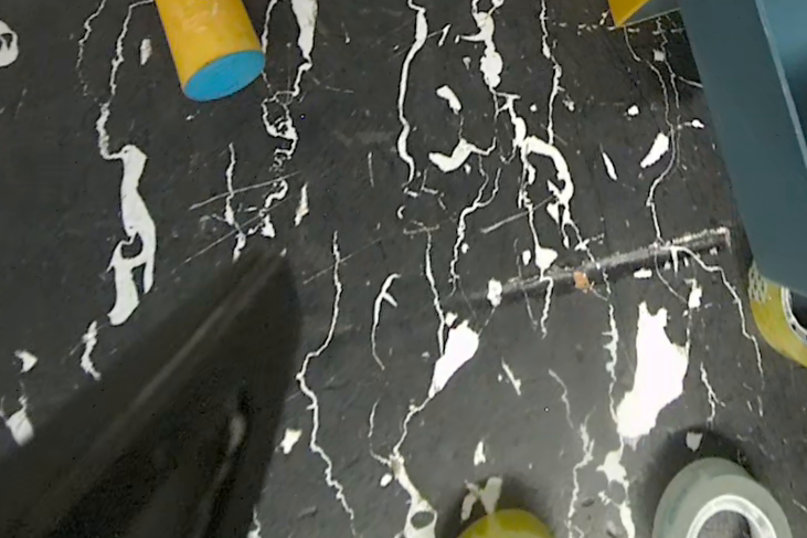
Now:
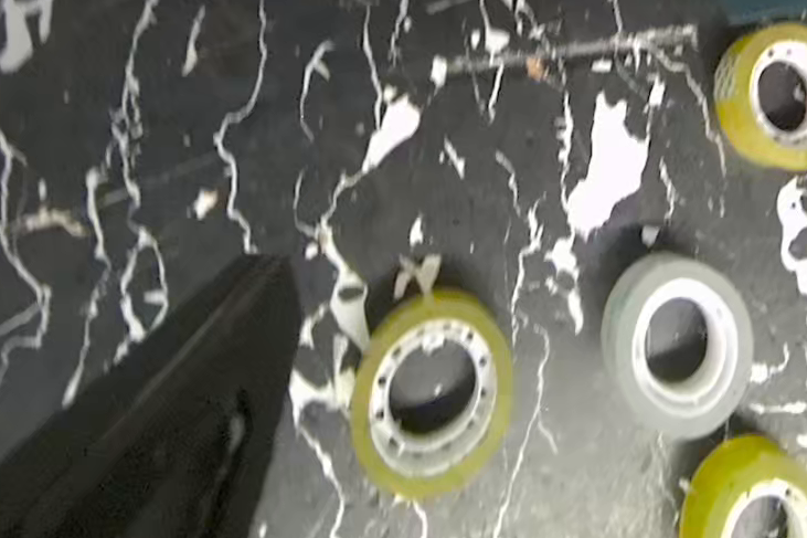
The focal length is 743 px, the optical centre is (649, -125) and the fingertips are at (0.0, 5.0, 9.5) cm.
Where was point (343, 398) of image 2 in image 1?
out of view
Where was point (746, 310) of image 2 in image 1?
[787, 519]
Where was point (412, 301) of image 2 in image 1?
[478, 523]
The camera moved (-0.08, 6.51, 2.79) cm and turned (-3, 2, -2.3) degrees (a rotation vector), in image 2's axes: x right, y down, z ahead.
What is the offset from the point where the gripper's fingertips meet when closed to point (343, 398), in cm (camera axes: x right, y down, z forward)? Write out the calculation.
Same point in image 1: out of view, so can't triangulate
Estimated depth ~ 21.9 cm
Right of the camera ~ -9.0 cm
Down from the camera ~ 14.5 cm
Offset = (right, down, depth) - fingertips = (-9.0, 14.5, 21.9) - (0.0, 5.0, 9.5) = (-9.0, 9.5, 12.4) cm
Would closing now pinch that exact spot? no
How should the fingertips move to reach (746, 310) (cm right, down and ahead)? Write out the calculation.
Same point in image 1: (787, 519)
Lens distortion: small, but non-square pixels can throw off triangulation
Estimated depth ~ 24.2 cm
Right of the camera ~ 3.2 cm
Down from the camera ~ 13.3 cm
Offset = (right, down, depth) - fingertips = (3.2, 13.3, 24.2) - (0.0, 5.0, 9.5) = (3.2, 8.3, 14.7) cm
Would closing now pinch that exact spot? no
